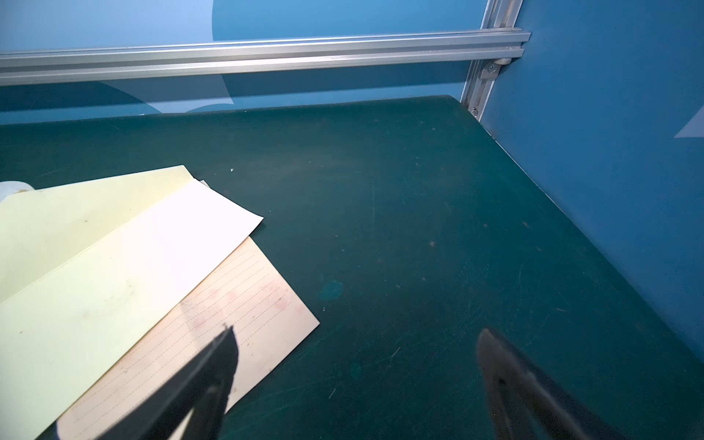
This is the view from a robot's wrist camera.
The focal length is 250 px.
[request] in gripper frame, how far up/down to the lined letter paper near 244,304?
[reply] Down: 2.4 inches.
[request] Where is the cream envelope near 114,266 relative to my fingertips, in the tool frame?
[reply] Left: 8.0 inches; down: 1.9 inches; forward: 4.0 inches.
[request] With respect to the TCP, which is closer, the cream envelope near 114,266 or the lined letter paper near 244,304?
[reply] The lined letter paper.
